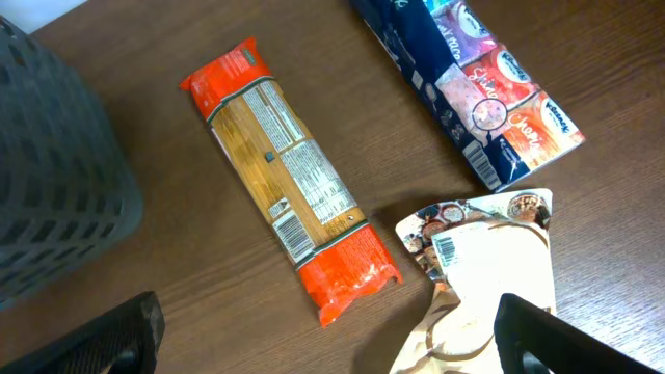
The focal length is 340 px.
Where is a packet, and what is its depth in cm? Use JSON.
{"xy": [340, 259], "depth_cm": 30.5}
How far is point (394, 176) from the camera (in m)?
0.346
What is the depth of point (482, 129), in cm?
28.4
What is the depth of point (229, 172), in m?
0.371
